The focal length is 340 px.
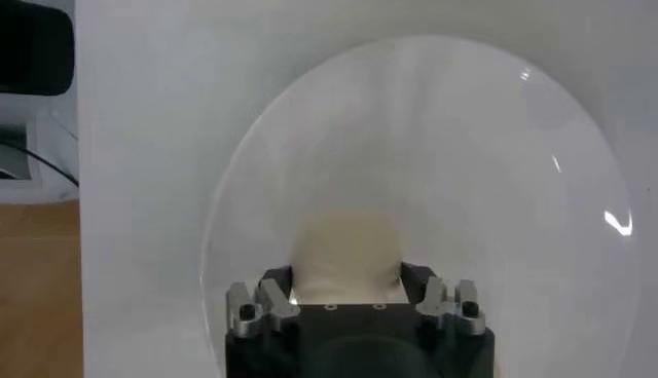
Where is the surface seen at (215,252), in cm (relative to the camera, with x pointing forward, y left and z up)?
(20.7, 7.1, -3.5)

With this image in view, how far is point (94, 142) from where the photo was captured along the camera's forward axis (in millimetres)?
217

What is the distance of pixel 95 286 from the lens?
0.712 ft

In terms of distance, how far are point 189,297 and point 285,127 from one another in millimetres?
130

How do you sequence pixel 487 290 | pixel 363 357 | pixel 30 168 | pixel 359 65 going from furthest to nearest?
1. pixel 30 168
2. pixel 487 290
3. pixel 359 65
4. pixel 363 357

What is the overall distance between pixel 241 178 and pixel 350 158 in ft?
0.244

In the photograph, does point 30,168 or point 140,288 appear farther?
point 30,168

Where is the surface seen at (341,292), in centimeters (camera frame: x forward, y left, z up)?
(23.6, -0.7, -6.7)

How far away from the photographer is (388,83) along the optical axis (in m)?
0.225

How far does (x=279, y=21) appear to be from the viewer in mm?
234

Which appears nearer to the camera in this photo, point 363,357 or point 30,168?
point 363,357

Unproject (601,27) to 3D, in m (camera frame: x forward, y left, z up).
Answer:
(0.272, -0.219, 0.136)

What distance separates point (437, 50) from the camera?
0.733 ft

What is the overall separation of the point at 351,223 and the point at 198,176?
0.109 metres

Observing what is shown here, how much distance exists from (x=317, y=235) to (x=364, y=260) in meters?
0.038

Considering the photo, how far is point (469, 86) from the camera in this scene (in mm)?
236

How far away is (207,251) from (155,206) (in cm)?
5.2

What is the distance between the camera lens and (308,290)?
0.236 m

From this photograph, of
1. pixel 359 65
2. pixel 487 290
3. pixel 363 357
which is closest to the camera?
pixel 363 357

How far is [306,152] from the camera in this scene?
0.224 m

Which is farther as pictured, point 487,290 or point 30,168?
point 30,168

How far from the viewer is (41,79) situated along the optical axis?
653 millimetres

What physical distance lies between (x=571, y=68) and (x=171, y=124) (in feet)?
1.006
